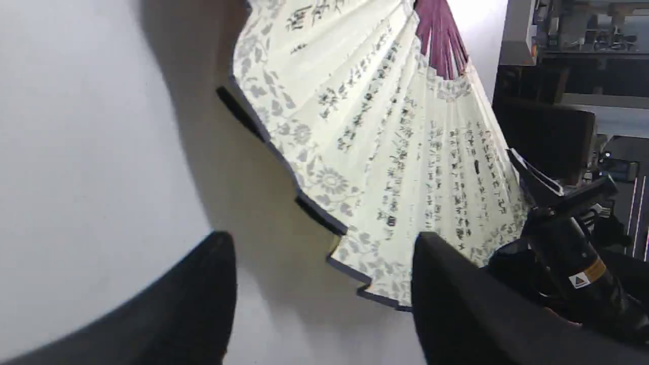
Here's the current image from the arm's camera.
| point x=113, y=117 depth value | 17.3 cm. |
| point x=554, y=171 distance from lens | 339.8 cm. |
| deeper object, point x=557, y=170 vs point x=512, y=312 | Point x=557, y=170. |
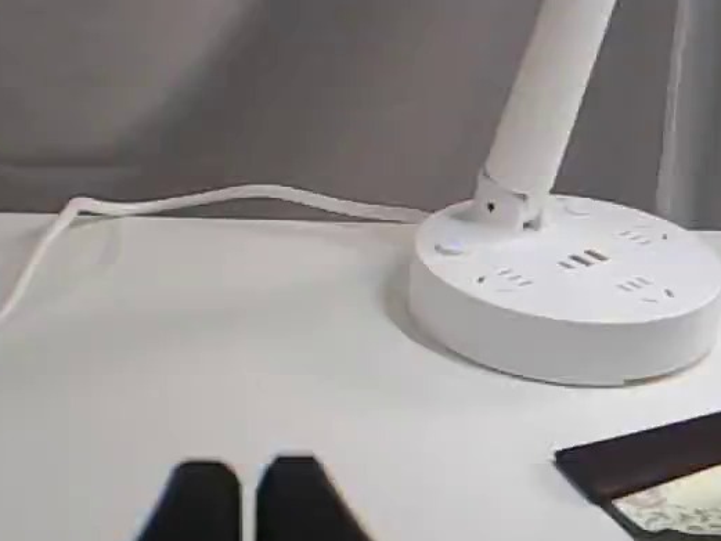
| point x=623, y=309 depth value | 56.3 cm. |
| point x=237, y=114 distance from lens | 142.7 cm. |
| deeper object, point x=336, y=287 vs point x=126, y=177 | Point x=126, y=177. |
